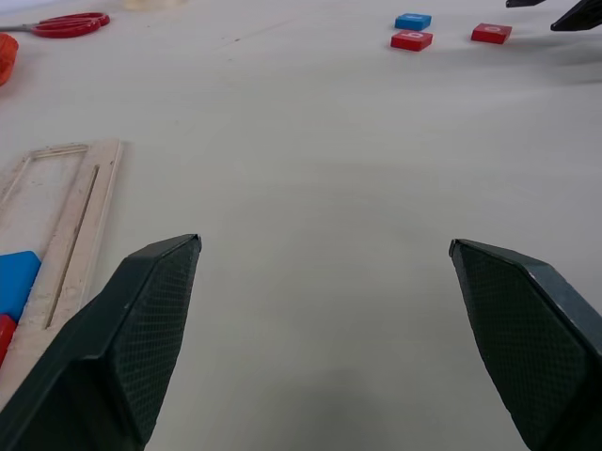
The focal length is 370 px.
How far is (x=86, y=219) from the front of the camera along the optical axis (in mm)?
183

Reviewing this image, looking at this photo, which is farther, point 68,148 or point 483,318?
point 68,148

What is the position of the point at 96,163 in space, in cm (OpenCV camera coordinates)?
(-12.1, -3.9, 21.9)

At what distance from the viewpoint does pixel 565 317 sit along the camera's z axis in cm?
6.1

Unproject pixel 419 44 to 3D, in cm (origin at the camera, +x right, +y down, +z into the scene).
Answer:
(10.8, -16.6, 32.9)

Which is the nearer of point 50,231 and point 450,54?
point 50,231

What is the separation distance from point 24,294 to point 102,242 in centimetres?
3.5

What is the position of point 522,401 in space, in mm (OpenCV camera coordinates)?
(43, 33, 70)

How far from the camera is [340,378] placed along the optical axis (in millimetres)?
106

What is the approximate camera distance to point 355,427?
95mm

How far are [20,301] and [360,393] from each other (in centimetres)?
13.5

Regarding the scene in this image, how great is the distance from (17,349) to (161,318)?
0.320ft

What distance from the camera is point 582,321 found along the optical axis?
60mm

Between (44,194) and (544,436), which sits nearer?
(544,436)

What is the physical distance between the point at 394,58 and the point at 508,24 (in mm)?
148

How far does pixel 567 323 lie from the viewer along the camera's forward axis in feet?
0.197

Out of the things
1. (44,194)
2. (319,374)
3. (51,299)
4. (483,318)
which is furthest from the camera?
(44,194)

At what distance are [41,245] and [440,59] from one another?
0.317 m

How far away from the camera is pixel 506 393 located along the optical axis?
0.075m

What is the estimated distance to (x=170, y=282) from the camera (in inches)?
3.08

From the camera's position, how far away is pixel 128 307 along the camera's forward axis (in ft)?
0.202

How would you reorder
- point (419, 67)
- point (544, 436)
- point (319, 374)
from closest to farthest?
point (544, 436) → point (319, 374) → point (419, 67)

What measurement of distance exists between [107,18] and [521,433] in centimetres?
62.1
